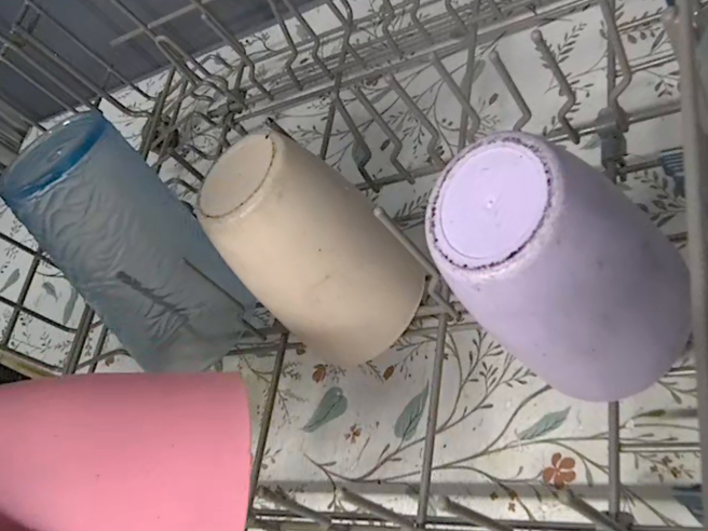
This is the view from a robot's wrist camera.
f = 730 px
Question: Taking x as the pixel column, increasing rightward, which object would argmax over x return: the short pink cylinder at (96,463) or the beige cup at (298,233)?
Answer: the beige cup

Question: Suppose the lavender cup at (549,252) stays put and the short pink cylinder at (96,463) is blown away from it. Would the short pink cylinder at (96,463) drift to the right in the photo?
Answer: no

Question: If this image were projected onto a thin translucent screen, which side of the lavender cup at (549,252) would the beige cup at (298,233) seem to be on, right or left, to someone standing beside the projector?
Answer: left

